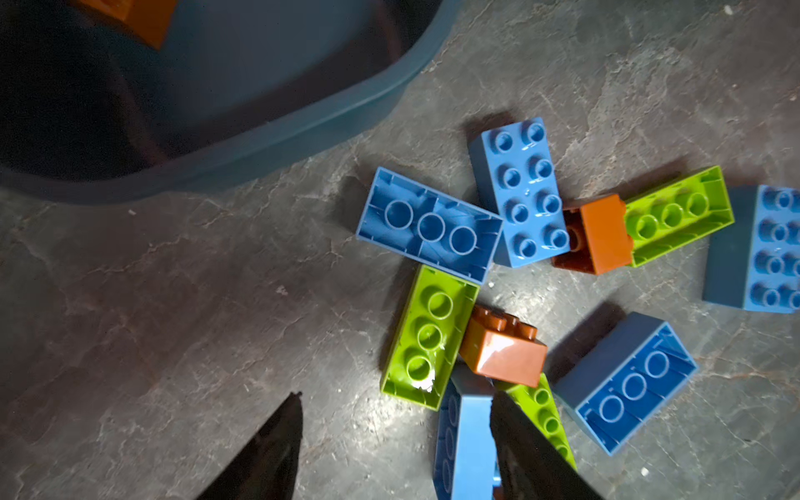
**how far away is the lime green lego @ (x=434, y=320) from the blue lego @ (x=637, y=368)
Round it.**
Best guess: 4 in.

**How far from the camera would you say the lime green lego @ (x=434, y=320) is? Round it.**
Roughly 6 in.

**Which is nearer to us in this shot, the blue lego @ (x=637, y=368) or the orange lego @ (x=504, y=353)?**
Pretty sure it's the orange lego.

